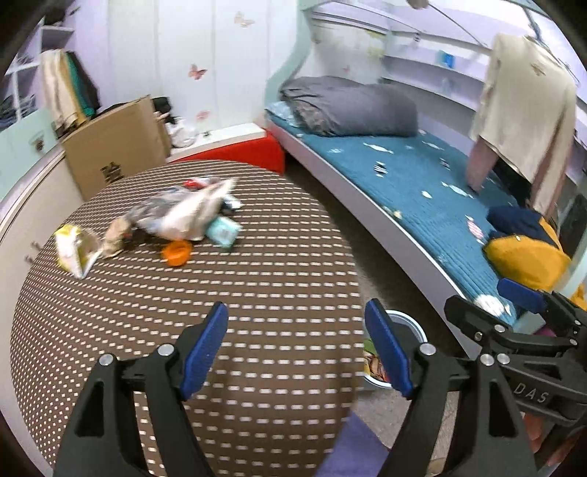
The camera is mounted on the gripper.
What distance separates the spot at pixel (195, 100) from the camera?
125 centimeters
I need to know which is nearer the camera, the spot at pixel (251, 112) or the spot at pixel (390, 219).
The spot at pixel (390, 219)
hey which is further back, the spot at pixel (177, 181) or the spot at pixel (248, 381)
The spot at pixel (177, 181)
